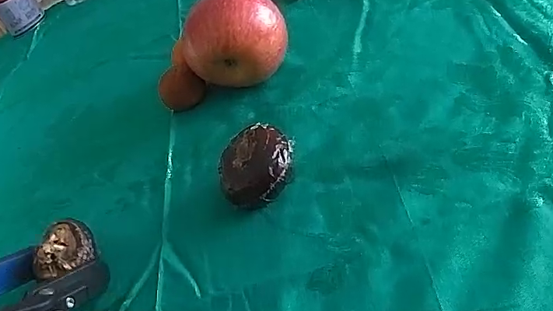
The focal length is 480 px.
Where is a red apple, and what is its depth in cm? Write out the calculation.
Pixel: (235, 40)
Opposite edges: (185, 23), (286, 49)
Span in pixels = √((286 − 185)² + (49 − 23)²) = 104 px
Real span ≈ 6.3 cm
Depth = focal length × real span ÷ span in pixels = 480 × 6.3 ÷ 104 = 29.1 cm
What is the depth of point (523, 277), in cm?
15.5
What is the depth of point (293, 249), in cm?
20.9
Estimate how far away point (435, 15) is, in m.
0.285
